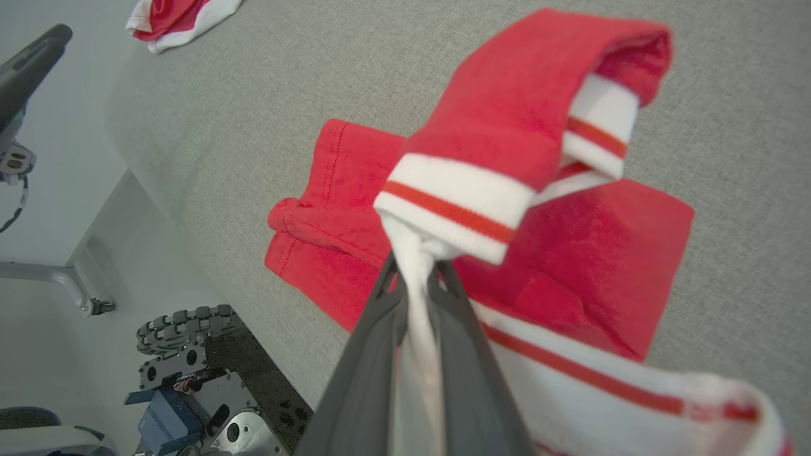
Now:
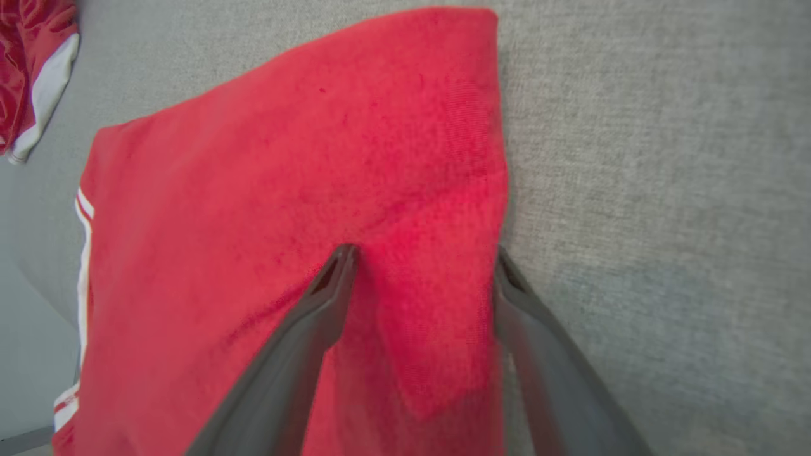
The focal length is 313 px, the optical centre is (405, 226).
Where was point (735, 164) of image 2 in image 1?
[676, 308]
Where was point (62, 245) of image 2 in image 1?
[183, 144]
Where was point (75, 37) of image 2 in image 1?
out of view
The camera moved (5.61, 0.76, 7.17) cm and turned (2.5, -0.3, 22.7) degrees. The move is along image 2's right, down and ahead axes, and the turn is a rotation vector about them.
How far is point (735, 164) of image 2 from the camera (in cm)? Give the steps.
Same point in image 1: (676, 308)
Lens distortion: too large to triangulate
Depth by eye ≈ 7.5 cm
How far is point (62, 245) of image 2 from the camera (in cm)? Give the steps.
Same point in image 1: (183, 144)
Lens distortion: too large to triangulate
Depth by eye ≈ 26.8 cm
